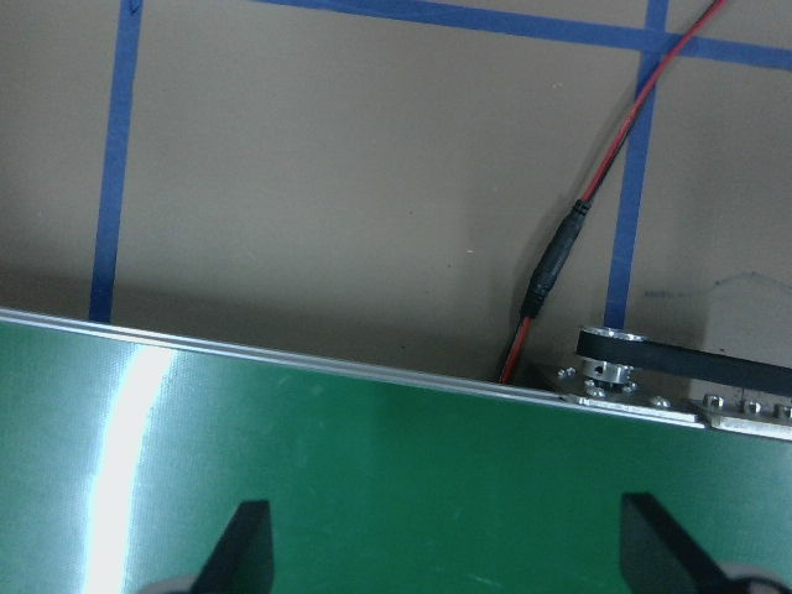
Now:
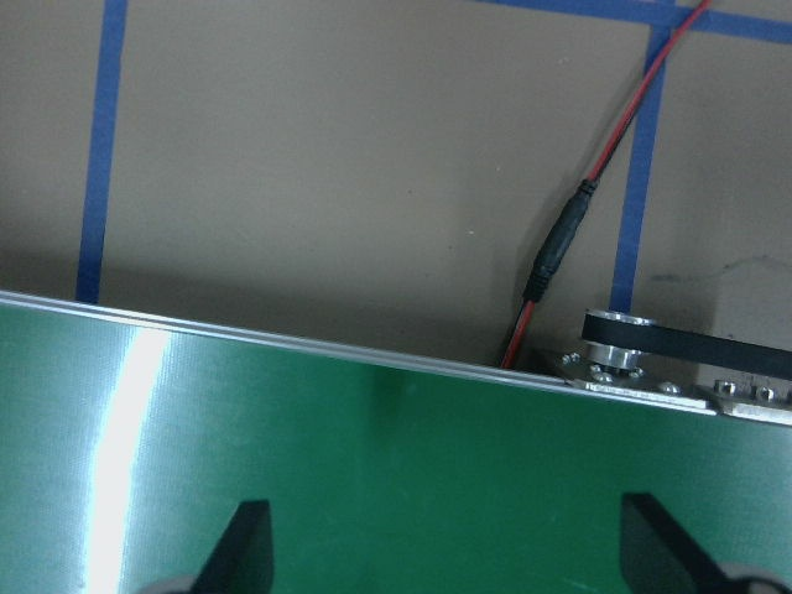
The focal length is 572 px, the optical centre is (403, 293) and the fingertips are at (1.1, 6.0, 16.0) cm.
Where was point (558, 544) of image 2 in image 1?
[557, 550]
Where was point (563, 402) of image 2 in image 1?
[559, 416]
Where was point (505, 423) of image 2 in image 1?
[503, 437]
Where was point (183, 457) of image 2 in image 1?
[184, 467]
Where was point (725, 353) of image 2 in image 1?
[716, 368]
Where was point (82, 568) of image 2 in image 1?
[83, 572]
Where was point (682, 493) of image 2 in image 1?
[678, 500]
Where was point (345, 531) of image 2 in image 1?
[346, 536]
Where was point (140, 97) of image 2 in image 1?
[151, 123]
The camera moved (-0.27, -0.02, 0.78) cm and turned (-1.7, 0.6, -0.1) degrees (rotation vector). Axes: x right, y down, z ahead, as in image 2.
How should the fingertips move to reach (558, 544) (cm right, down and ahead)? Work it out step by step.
In image 1: (557, 550)
Lens distortion: small, but the shift is too small to rely on once the turn is undone
Depth by eye ~ 20.6 cm
Right of the camera = (x - centre x) * depth / focal length = (558 - 403) * 20.6 / 572 = 5.6 cm
Down from the camera = (y - centre y) * depth / focal length = (544 - 293) * 20.6 / 572 = 9.0 cm
Offset = (right, down, depth) - fingertips = (5.6, 9.0, 20.6) - (1.1, 6.0, 16.0) = (4.5, 3.0, 4.6) cm
Between the fingers? no
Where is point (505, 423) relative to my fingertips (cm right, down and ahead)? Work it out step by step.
In image 1: (503, 437)
Lens distortion: small
Without the rotation = (503, 437) rotated by (1.7, -0.6, 0.1) degrees = (496, 419)
Disparity in x = 496 - 505 = -9 px, too small to triangulate
Depth by eye ~ 20.1 cm
Right of the camera = (x - centre x) * depth / focal length = (505 - 403) * 20.1 / 572 = 3.6 cm
Down from the camera = (y - centre y) * depth / focal length = (423 - 293) * 20.1 / 572 = 4.6 cm
Offset = (right, down, depth) - fingertips = (3.6, 4.6, 20.1) - (1.1, 6.0, 16.0) = (2.5, -1.4, 4.1) cm
Between the fingers? no
